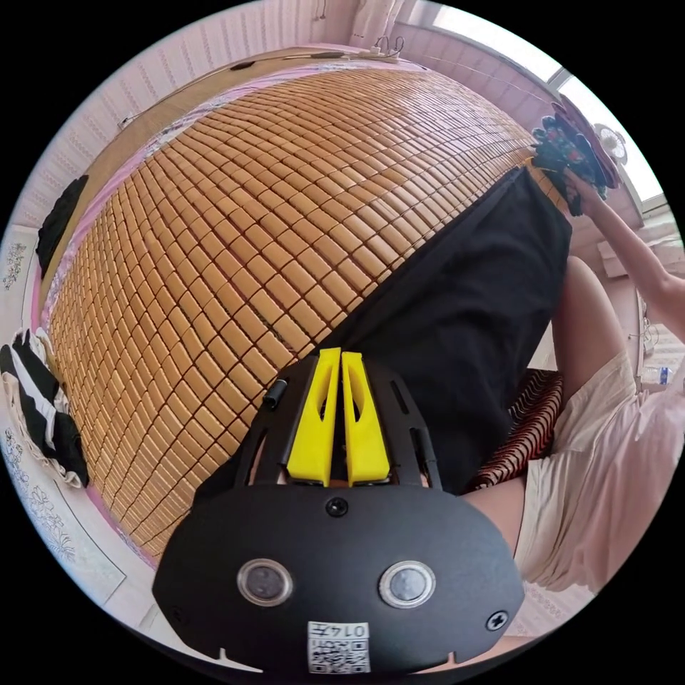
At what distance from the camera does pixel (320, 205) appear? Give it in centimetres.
about 24.9 cm
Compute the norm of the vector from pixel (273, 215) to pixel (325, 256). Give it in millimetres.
about 106 mm
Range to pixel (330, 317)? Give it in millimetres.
about 244 mm
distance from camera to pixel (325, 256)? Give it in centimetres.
about 24.6 cm
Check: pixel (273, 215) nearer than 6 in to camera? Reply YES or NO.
NO
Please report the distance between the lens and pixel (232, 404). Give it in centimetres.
about 23.1 cm
